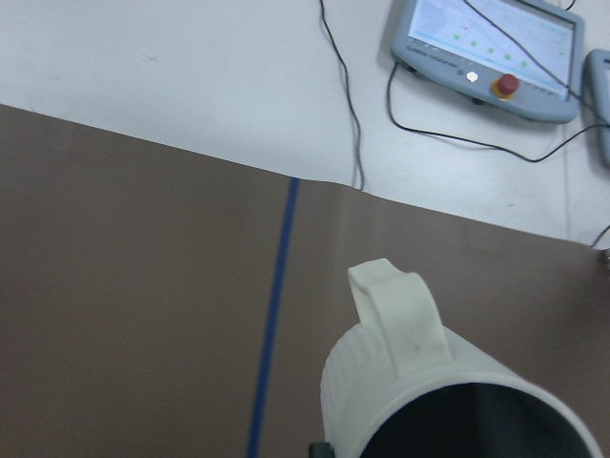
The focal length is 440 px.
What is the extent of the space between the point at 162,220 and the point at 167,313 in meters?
0.090

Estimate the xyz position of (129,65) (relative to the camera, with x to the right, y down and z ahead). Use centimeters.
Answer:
(-22.9, -21.6, 57.5)

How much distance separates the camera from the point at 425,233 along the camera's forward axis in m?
0.496

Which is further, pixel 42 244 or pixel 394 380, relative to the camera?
pixel 42 244

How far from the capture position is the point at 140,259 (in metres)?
0.421

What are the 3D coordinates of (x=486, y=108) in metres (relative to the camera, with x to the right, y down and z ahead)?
(0.284, -0.193, 0.694)

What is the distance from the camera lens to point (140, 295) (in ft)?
1.353

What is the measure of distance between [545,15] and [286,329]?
0.692 m

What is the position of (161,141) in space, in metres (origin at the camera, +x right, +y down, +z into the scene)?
(-0.181, -0.113, 0.557)

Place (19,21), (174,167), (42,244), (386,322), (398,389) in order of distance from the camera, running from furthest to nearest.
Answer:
(19,21), (174,167), (42,244), (386,322), (398,389)

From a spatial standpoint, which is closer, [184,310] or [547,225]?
[184,310]

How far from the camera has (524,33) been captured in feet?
2.354

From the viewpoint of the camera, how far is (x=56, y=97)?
540mm

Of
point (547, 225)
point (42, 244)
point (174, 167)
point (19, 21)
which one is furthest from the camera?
point (547, 225)

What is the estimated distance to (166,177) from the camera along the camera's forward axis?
0.446 m

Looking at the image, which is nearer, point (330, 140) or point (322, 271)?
point (322, 271)

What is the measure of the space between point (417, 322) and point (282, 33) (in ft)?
1.962

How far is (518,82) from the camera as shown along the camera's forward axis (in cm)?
66.2

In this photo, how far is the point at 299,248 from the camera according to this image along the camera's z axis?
0.458 metres

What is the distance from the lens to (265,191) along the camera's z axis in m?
0.465

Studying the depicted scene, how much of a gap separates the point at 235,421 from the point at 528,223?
50.4 centimetres

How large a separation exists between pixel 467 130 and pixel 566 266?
258 mm

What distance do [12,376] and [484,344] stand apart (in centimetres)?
45.2
